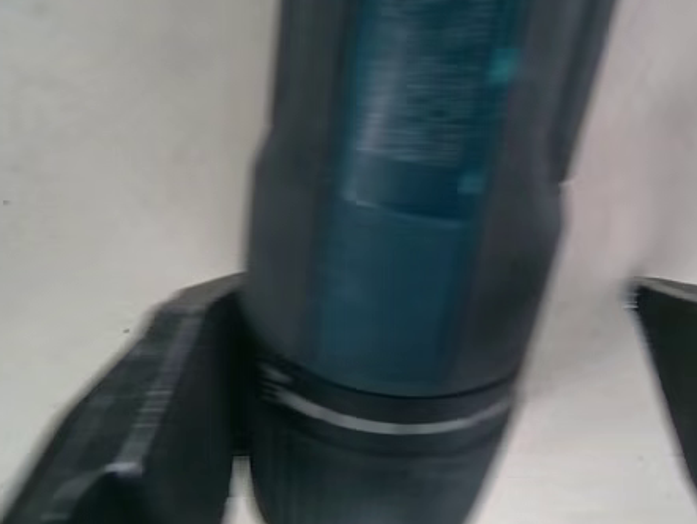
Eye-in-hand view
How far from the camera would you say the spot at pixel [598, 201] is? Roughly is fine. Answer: 9 cm.
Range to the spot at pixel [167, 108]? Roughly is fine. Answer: 9 cm.
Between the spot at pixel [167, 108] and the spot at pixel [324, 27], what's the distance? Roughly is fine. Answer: 3 cm.
